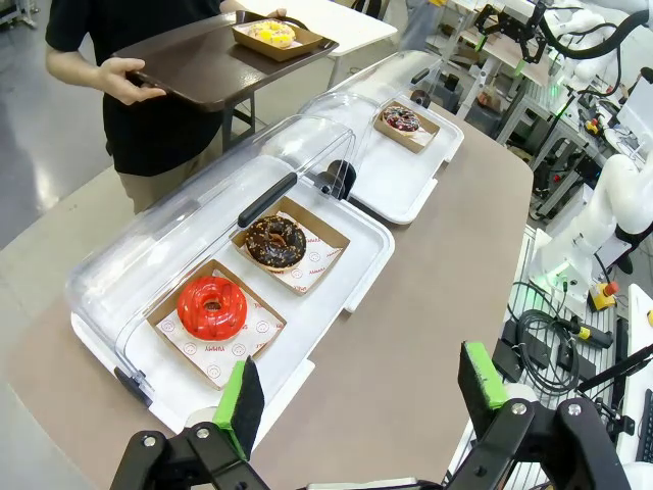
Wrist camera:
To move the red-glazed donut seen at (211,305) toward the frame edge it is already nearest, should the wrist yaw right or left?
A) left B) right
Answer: B)
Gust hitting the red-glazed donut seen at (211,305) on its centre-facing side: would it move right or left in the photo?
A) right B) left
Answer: B)
